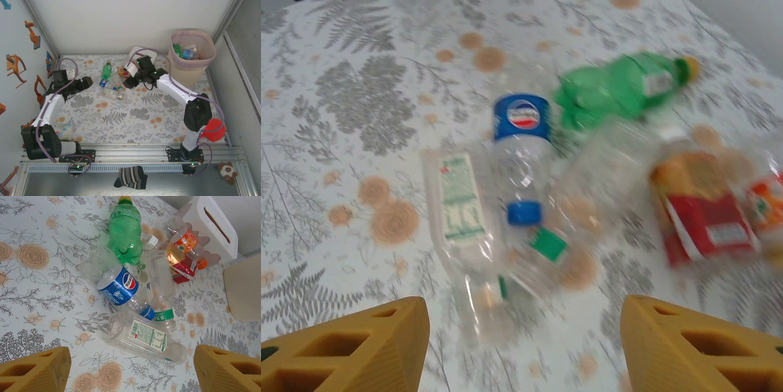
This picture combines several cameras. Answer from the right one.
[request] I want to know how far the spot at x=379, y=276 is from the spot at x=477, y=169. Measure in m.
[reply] I'd say 0.133m.
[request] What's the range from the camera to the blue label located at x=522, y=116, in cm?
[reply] Somewhere near 28.0cm.
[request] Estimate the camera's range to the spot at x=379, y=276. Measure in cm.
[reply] Roughly 28.7cm from the viewpoint.
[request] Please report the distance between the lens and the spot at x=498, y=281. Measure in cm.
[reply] 26.2cm, roughly.
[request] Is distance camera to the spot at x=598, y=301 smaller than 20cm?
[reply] no
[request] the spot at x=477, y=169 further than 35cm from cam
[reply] no
